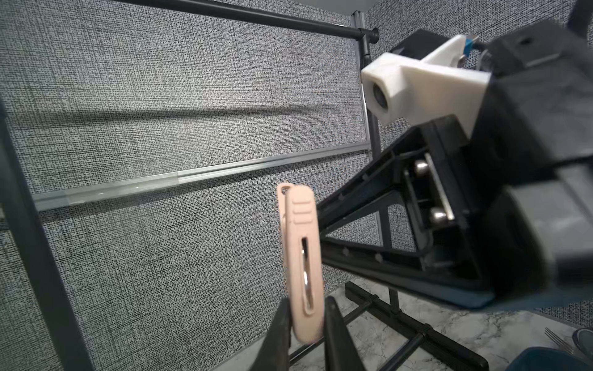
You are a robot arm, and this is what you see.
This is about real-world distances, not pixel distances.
Q1. how far apart point (448, 198) and point (132, 350)
A1. 697 mm

Q2. What distance separates point (421, 47) from the camera?
A2. 117 mm

Q3. how far away is point (343, 113) from point (272, 129)
A3. 319 mm

